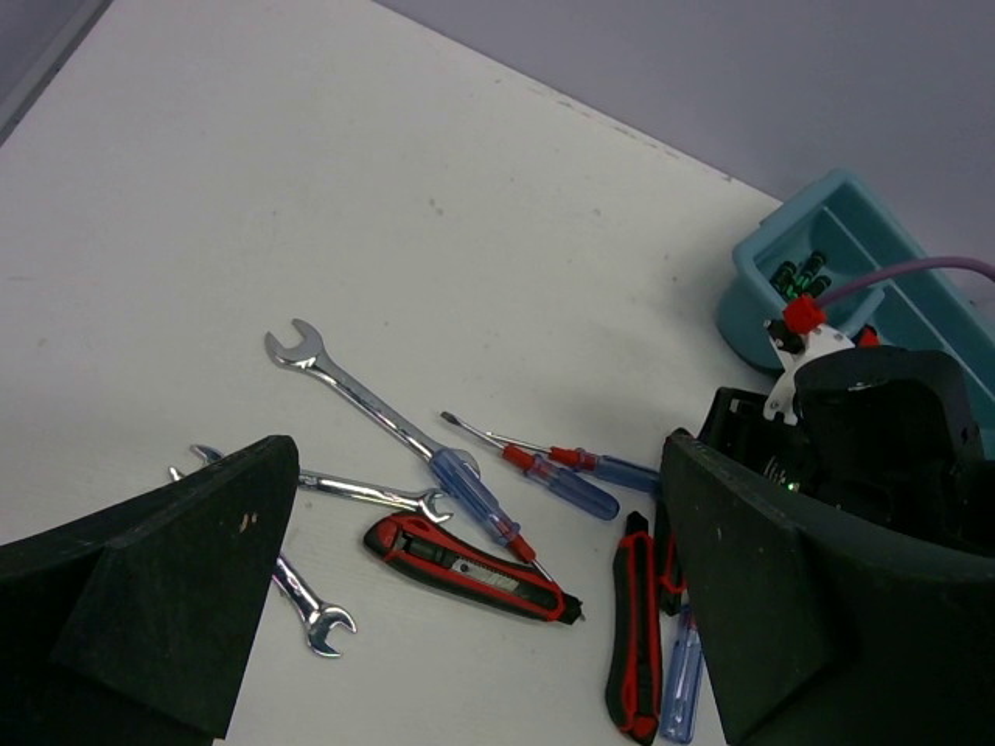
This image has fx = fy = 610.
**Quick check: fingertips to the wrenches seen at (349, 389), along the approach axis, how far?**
0.190 meters.

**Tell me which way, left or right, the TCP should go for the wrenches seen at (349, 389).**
Left.

